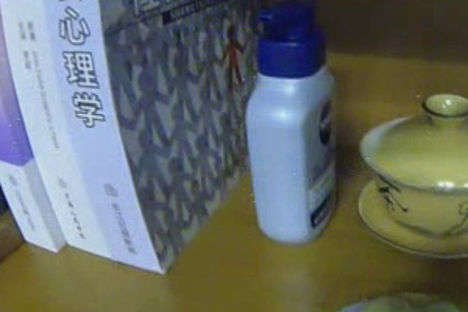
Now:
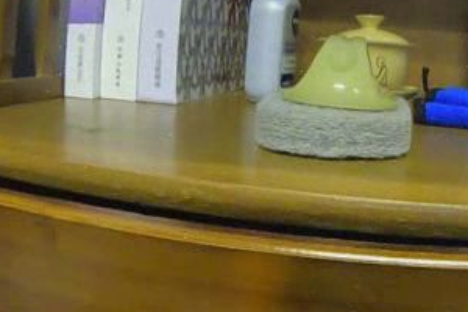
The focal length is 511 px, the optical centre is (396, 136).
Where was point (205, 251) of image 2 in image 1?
out of view
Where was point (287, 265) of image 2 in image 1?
out of view
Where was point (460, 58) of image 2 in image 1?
out of view
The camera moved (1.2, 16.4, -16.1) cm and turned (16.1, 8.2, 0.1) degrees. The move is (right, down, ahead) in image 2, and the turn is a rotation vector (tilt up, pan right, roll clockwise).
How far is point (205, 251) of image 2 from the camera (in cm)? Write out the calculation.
Same point in image 1: out of view, so can't triangulate
Depth by eye ≈ 13.5 cm
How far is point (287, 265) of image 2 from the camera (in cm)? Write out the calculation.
Same point in image 1: out of view, so can't triangulate
Depth by eye ≈ 13.6 cm
